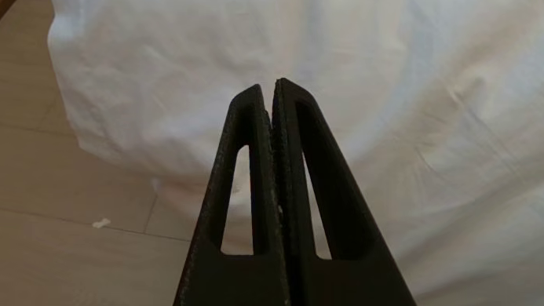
distance camera to the spot at pixel (x=198, y=107) ... 444 millimetres.
the spot at pixel (x=144, y=299) camera range ... 847 millimetres.
the spot at pixel (x=66, y=283) depth estimate ... 853 millimetres.
direct distance the spot at pixel (x=465, y=288)–the spot at pixel (x=66, y=283) ... 649 millimetres.
real distance the spot at pixel (x=177, y=131) to the spot at pixel (x=144, y=299) ... 491 millimetres.
the spot at pixel (x=177, y=131) observed depth ... 452 millimetres.
